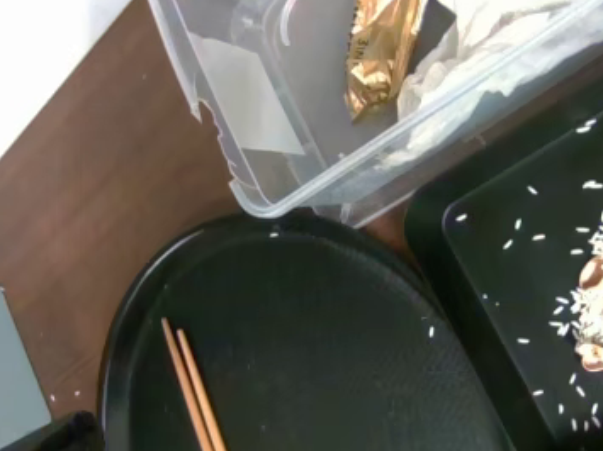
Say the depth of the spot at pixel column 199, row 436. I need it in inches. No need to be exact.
18
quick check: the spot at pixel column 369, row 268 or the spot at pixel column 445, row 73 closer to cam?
spot at pixel column 445, row 73
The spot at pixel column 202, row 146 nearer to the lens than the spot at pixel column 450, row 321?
No
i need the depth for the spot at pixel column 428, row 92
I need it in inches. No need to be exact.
12
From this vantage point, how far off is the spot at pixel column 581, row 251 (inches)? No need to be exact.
11
